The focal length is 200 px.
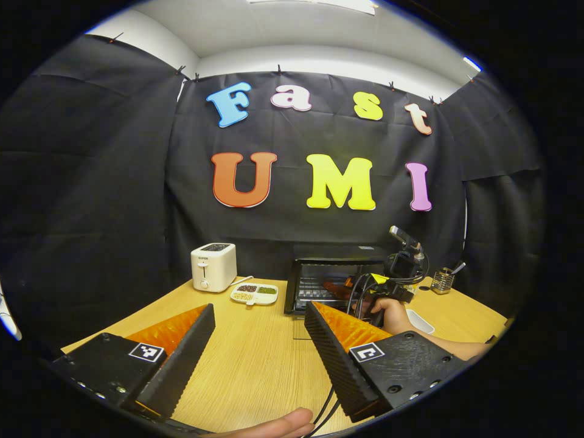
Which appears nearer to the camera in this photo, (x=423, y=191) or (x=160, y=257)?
(x=160, y=257)

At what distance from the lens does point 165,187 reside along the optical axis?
77.7 cm

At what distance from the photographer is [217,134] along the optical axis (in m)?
0.848

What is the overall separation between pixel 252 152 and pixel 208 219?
0.414m

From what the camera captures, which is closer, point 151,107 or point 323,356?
point 323,356

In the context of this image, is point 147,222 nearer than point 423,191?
Yes

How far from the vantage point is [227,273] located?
24.98 inches

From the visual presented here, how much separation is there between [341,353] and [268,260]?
796 mm

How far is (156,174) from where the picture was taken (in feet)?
2.285

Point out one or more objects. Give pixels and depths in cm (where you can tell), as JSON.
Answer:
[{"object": "wire utensil holder", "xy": [441, 281]}, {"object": "white dish", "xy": [418, 320]}, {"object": "oven", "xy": [328, 274]}, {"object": "wooden table", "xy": [253, 358], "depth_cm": 29.1}, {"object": "white toaster", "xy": [213, 266], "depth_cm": 56.8}, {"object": "divided snack dish", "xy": [255, 294], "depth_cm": 58.3}]

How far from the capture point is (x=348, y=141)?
35.14 inches

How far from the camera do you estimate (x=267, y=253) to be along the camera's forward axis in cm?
84.6

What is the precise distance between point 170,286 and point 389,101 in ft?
5.675

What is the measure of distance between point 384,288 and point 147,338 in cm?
37.5

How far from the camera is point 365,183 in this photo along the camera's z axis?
2.888 ft

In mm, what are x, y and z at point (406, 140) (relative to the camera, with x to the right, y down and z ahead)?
(666, -496, 873)

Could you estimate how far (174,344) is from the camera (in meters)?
0.070

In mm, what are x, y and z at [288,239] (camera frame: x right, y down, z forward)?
(-16, 105, 850)
